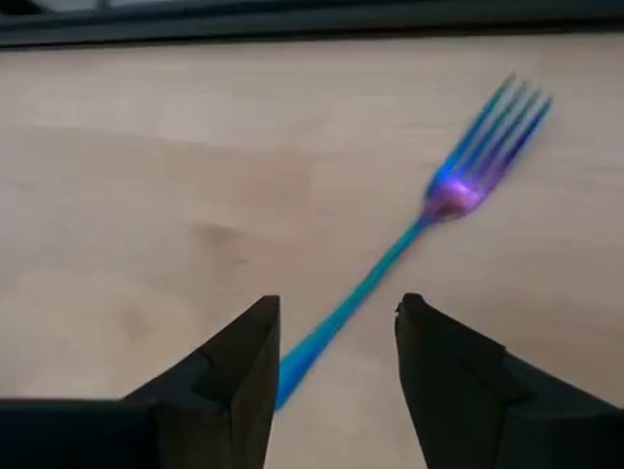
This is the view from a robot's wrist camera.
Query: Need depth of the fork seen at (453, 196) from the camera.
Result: 20.1 cm
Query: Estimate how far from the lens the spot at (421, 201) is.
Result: 21.0 cm
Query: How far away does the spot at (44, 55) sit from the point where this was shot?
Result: 36.1 cm
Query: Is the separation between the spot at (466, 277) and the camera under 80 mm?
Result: no
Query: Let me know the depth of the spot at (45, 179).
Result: 34.5 cm
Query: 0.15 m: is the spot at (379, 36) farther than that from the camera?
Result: yes
